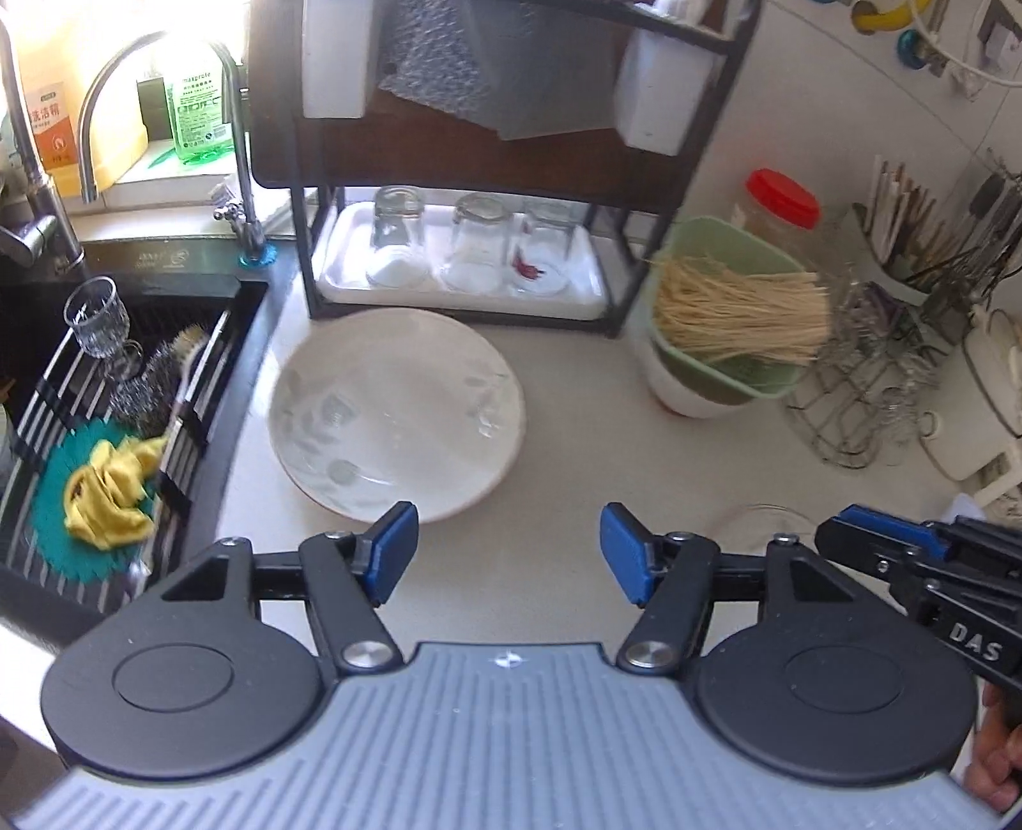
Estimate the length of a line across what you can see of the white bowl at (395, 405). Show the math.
Actual span ≈ 18.2 cm
Edge pixels: (269, 414), (524, 416)
Span in the image = √((524 − 269)² + (416 − 414)²) = 255 px
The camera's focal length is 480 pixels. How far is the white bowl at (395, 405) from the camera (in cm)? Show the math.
Distance from the camera = focal length × actual span / span in the image = 480 × 18.2 / 255 = 34.3 cm
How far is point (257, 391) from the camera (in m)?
0.348
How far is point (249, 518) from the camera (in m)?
0.290
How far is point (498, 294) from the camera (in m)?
0.439
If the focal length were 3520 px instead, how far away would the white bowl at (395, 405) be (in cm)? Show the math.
Distance from the camera = focal length × actual span / span in the image = 3520 × 18.2 / 255 = 251.2 cm
